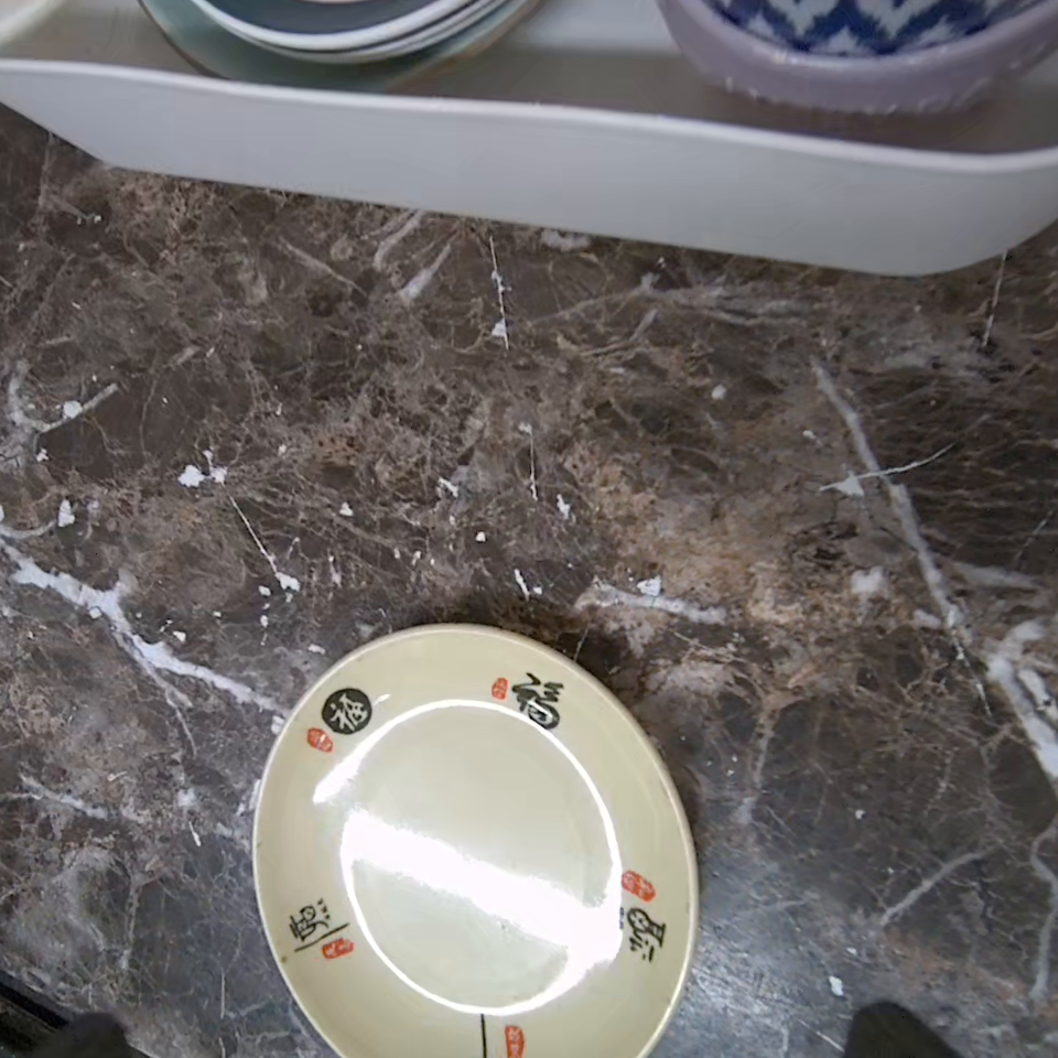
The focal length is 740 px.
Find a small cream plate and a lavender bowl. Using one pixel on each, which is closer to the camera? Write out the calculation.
Small cream plate: at (476, 876), depth ≈ 25.0 cm
Lavender bowl: at (842, 68), depth ≈ 15.0 cm
Comparison: 15.0 < 25.0
Closer to the camera: lavender bowl
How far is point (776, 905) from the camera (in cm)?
22.6
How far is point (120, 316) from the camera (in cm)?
29.0
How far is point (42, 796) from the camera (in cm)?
31.4
